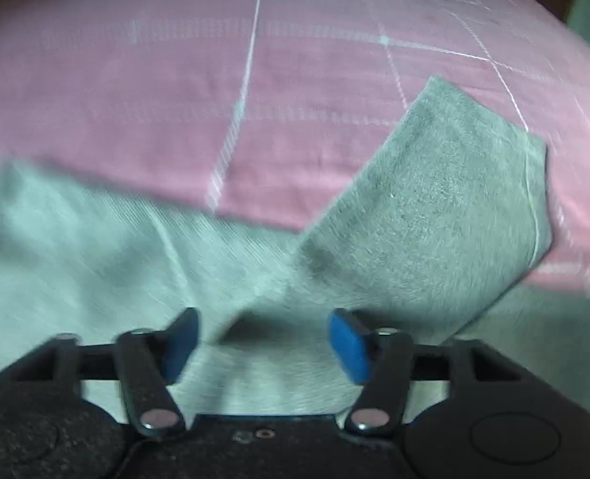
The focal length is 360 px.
Q1. Let me check the distance from the surface at <66, 375> to the pants at <83, 272>.
A1. about 13.5 cm

Q2. Tell me how far into the scene the pants at <83, 272> sits, measured from the camera.
A2. about 17.7 cm

Q3. Is distance camera to the surface at <469, 185> smaller than 40 cm?
A3. yes

Q4. Which is at less depth: the surface at <570, 266> or the surface at <66, 375>?
A4. the surface at <66, 375>

